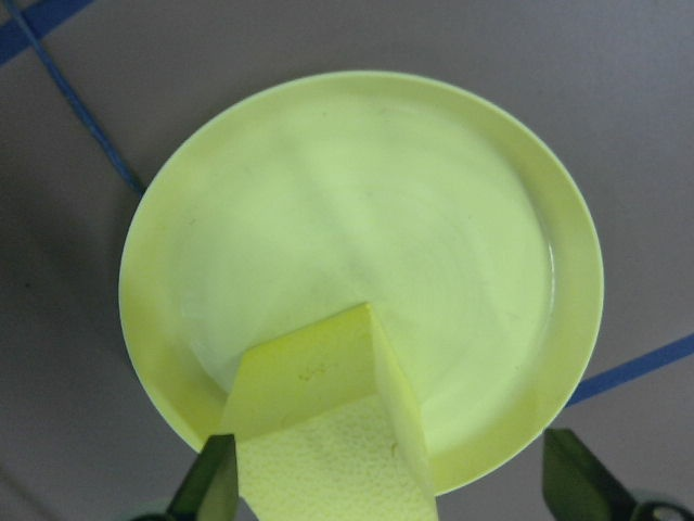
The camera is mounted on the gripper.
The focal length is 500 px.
[request] Find the depth of the yellow plate at (434,217). Report lengths in cm. No need to be exact.
[reply] about 21 centimeters
[request] The spot at (227,23) to the yellow block at (325,434), how far? Report lengths in cm. No need to be exact.
[reply] about 16 centimeters
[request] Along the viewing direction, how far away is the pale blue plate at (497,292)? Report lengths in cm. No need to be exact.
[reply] I can't find the pale blue plate in this picture.
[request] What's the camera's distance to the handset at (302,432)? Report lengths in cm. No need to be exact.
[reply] The camera can't see the handset from here.
